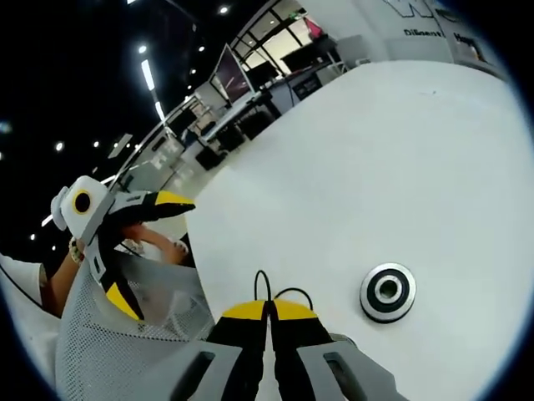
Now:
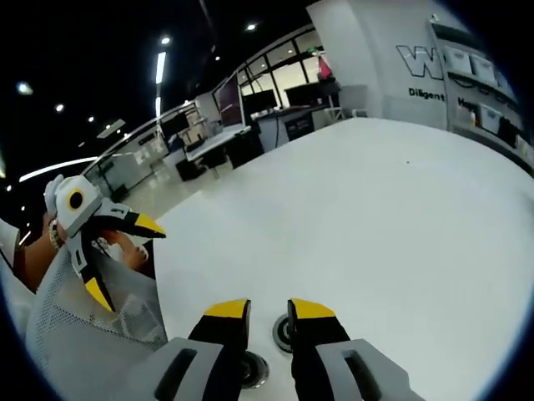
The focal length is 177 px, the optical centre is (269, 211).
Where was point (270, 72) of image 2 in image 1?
[260, 46]
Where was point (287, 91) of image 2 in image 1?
[283, 59]
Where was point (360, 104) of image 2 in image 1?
[361, 53]
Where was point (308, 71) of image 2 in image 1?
[298, 35]
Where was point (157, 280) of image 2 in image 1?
[197, 268]
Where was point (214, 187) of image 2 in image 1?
[238, 159]
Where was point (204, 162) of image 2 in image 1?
[223, 147]
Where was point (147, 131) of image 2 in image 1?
[157, 136]
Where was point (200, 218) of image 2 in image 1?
[232, 191]
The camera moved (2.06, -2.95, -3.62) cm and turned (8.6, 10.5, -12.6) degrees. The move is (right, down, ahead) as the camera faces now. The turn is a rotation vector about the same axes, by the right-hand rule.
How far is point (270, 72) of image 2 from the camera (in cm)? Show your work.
Same point in image 1: (260, 46)
Lens distortion: too large to triangulate
Depth by eye ≈ 287.6 cm
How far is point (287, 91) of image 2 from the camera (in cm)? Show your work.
Same point in image 1: (283, 59)
Lens distortion: too large to triangulate
Depth by eye ≈ 269.9 cm
